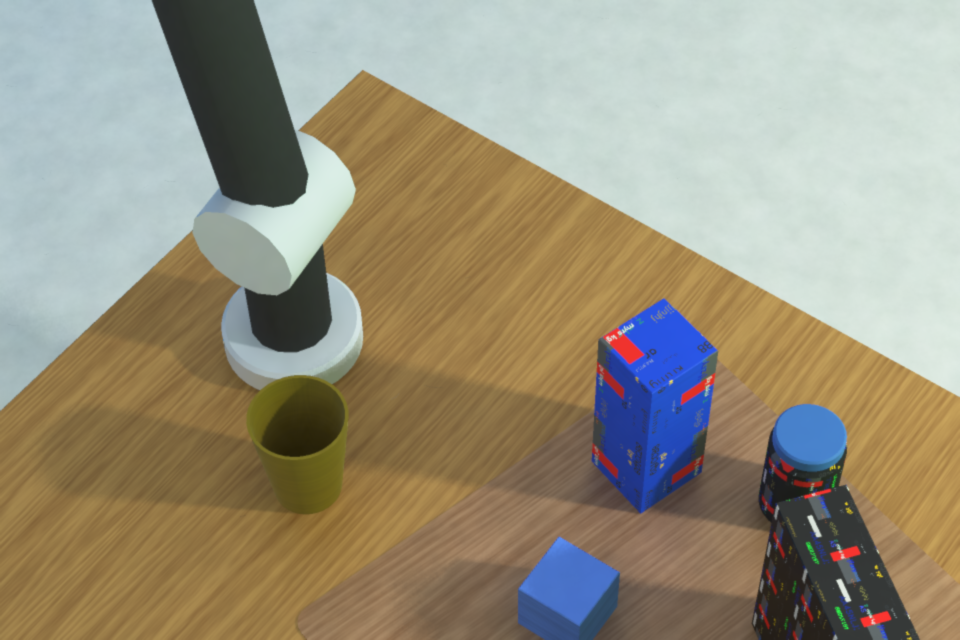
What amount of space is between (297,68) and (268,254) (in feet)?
4.559

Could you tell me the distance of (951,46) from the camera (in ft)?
10.166

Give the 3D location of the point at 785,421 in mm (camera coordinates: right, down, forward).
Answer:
(266, 88, 1747)

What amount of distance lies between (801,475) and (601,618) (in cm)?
21.3

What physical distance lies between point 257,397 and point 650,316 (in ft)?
1.165

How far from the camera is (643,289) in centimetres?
198.6

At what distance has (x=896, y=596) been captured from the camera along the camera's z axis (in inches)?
60.90

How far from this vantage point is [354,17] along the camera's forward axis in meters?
3.155

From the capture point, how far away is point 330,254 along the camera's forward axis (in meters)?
2.018

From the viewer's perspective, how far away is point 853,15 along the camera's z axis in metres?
3.142

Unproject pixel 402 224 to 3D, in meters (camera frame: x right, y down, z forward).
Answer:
(-0.079, -0.097, 2.040)

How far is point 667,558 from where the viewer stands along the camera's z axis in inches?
70.94

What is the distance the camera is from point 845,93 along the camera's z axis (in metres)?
3.043

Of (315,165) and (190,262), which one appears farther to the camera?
(190,262)

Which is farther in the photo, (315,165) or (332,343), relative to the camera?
(332,343)

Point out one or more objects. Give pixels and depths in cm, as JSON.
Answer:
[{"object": "cube", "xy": [568, 594], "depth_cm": 171.0}, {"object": "cup", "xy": [300, 431], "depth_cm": 184.2}]

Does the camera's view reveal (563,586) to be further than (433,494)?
No

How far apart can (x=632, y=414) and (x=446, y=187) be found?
436 mm
